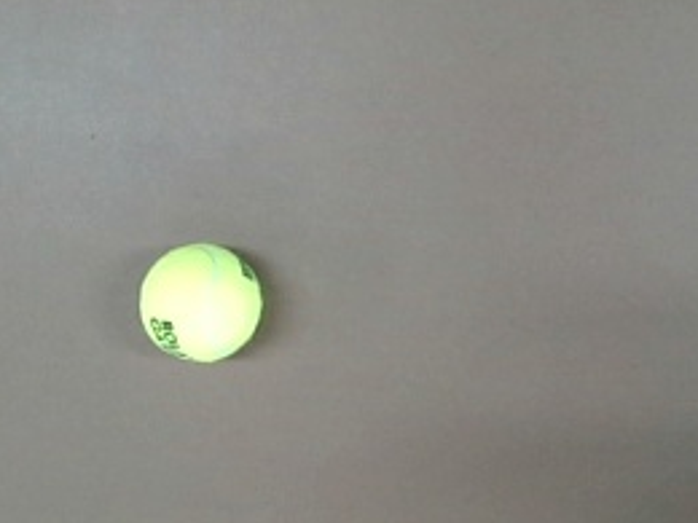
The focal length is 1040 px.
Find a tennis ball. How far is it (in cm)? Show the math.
Pixel: (202, 299)
Endpoints: (140, 303), (261, 303)
Apparent span = 261 - 140 = 121 px
True span ≈ 6.7 cm
Depth = focal length · true span / apparent span = 1040 · 6.7 / 121 = 57.6 cm
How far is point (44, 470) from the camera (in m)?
0.641
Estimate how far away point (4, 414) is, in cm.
63.7
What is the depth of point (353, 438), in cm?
63.9
